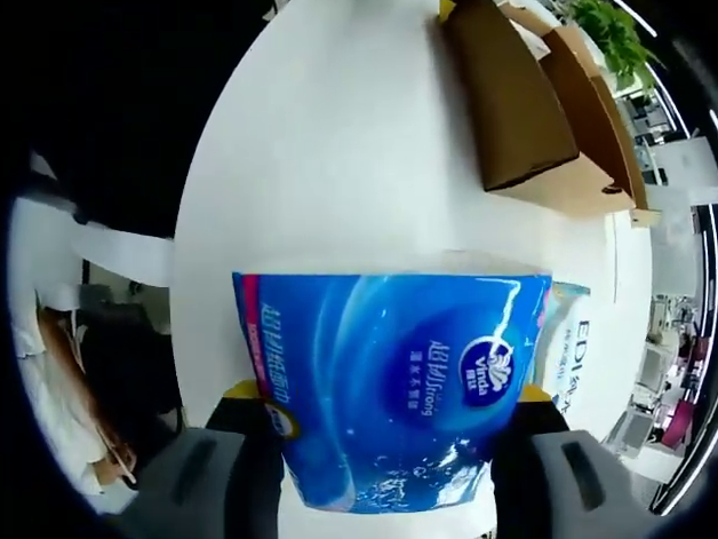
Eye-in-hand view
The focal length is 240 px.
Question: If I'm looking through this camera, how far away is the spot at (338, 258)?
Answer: 14.3 cm

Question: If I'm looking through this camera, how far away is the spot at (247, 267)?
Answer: 13.2 cm

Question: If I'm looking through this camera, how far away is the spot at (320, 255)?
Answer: 14.1 cm

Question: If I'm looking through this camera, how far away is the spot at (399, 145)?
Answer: 15.2 cm

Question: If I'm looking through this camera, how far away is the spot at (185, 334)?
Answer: 12.2 cm

